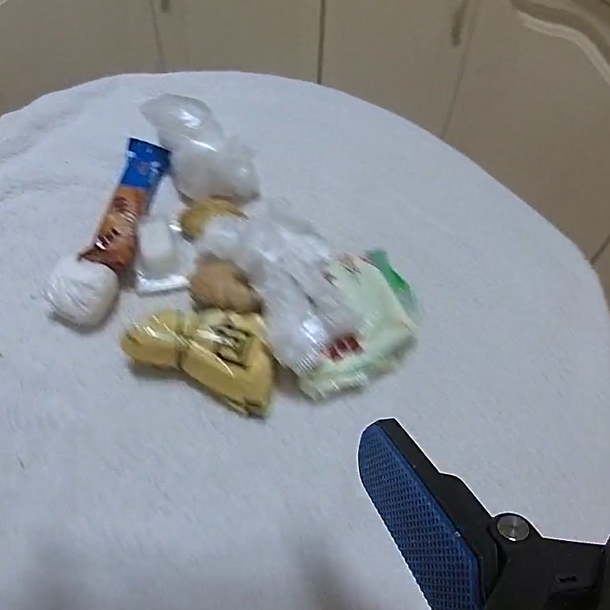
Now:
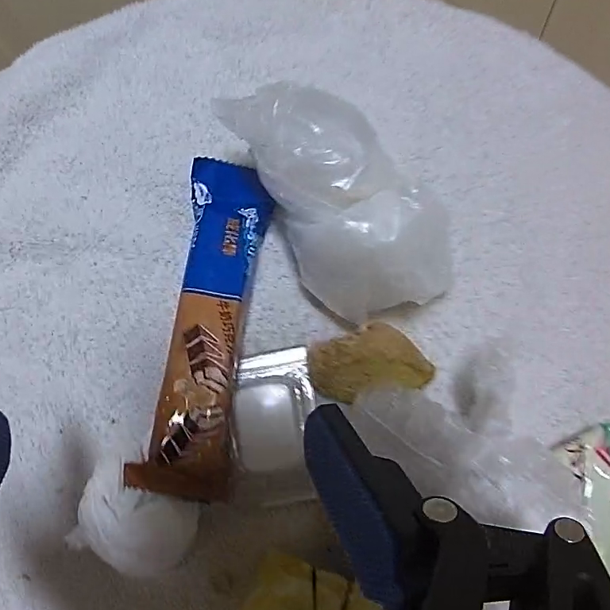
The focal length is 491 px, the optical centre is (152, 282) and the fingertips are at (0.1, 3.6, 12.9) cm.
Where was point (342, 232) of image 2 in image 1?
[192, 147]
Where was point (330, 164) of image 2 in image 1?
[187, 120]
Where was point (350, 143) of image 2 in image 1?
[196, 112]
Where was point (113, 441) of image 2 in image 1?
[70, 254]
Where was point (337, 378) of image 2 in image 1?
[192, 218]
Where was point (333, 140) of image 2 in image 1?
[189, 111]
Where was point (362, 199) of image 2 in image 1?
[201, 134]
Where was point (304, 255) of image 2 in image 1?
[176, 164]
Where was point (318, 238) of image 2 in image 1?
[181, 152]
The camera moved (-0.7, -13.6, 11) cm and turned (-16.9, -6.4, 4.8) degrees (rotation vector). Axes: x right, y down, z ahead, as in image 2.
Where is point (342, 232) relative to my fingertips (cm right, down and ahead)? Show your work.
In image 1: (192, 147)
Lens distortion: small
Without the rotation = (192, 147) rotated by (16.9, 6.4, -4.8) degrees = (238, -38)
Disparity in y = -38 - 232 = -270 px
Pixels from centre = -38 - 282 = -320 px
Depth = (focal length × move down - pixels from centre × move ahead) / disparity = (491 × (-13.6) - (-320) × 11) / (-270) = (-6677.6 - (-3520)) / (-270) = -3157.6 / (-270) = 11.7 cm
Right of the camera ≈ 4.8 cm
Down from the camera ≈ -1.3 cm
Offset = (right, down, depth) - fingertips = (4.8, -1.3, 11.7) - (0.1, 3.6, 12.9) = (4.7, -4.9, -1.2) cm
Between the fingers? no
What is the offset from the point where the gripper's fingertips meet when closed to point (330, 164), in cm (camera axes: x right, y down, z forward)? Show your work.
In image 1: (187, 120)
Lens distortion: significant, but it mostly cancels in the depth
Without the rotation = (187, 120) rotated by (16.9, 6.4, -4.8) degrees = (230, -73)
Disparity in y = -73 - 164 = -237 px
Pixels from centre = -73 - 282 = -355 px
Depth = (focal length × move down - pixels from centre × move ahead) / disparity = (491 × (-13.6) - (-355) × 11) / (-237) = (-6677.6 - (-3905)) / (-237) = -2772.6 / (-237) = 11.7 cm
Right of the camera ≈ 4.6 cm
Down from the camera ≈ -3.0 cm
Offset = (right, down, depth) - fingertips = (4.6, -3.0, 11.7) - (0.1, 3.6, 12.9) = (4.5, -6.6, -1.2) cm
Between the fingers? no
